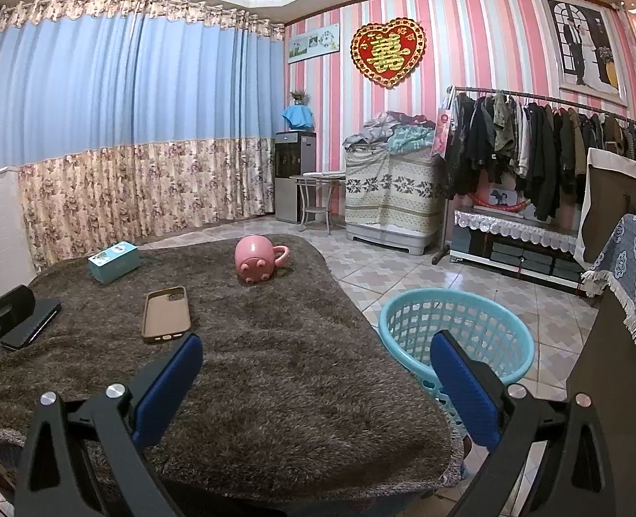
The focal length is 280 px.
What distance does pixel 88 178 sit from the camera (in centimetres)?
170.7

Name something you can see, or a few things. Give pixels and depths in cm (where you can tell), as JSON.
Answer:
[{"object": "cloth-draped dark cabinet", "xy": [630, 315]}, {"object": "teal box", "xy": [114, 262], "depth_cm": 47.3}, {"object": "shaggy brown rug-covered table", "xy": [295, 388], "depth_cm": 27.0}, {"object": "tan phone case", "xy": [166, 314], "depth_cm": 38.5}, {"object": "black wallet-like case", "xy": [33, 322]}, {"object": "light blue basket", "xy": [459, 335]}]

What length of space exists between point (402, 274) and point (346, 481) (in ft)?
5.530

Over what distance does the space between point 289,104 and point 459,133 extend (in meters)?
2.202

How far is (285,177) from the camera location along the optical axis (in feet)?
9.932

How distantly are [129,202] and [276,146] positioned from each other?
172.4cm

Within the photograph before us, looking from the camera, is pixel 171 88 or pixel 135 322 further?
pixel 171 88

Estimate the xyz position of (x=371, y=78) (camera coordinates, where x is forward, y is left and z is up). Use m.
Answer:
(2.337, -0.544, 1.788)

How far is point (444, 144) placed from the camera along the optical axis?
169.7cm

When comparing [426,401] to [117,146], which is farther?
[117,146]

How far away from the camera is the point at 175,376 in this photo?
0.078 m

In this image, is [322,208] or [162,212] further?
[322,208]

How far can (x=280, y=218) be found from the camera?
320.1cm

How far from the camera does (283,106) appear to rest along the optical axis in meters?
3.064

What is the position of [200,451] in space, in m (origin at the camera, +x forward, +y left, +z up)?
(0.184, 0.101, -0.168)

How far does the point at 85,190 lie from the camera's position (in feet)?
5.624

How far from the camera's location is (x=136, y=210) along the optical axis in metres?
2.184

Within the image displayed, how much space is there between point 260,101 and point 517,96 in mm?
2649
